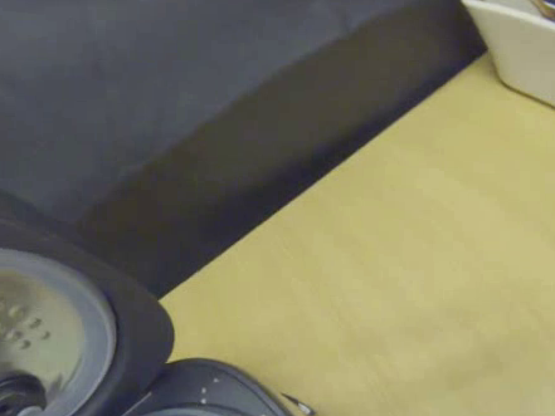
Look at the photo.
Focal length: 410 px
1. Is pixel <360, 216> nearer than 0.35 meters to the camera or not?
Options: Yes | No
No
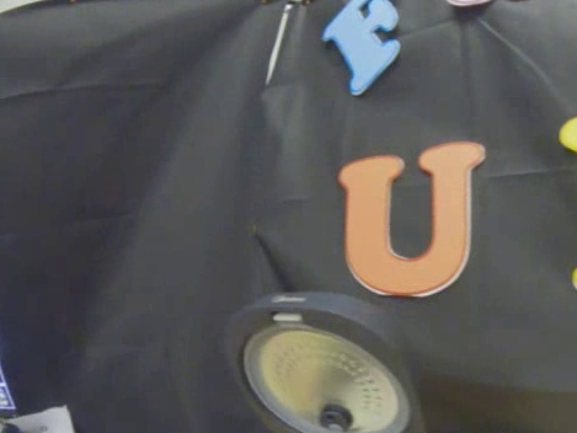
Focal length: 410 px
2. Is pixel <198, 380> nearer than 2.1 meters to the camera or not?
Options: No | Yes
Yes
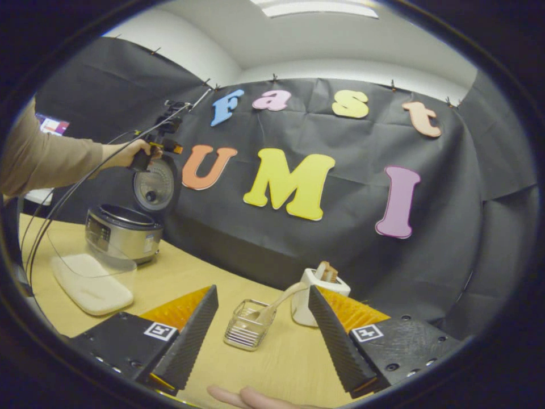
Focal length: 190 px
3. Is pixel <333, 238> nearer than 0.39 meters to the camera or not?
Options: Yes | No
No
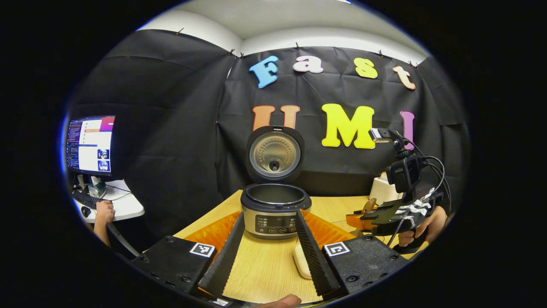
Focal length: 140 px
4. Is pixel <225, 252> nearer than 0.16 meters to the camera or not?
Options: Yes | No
Yes
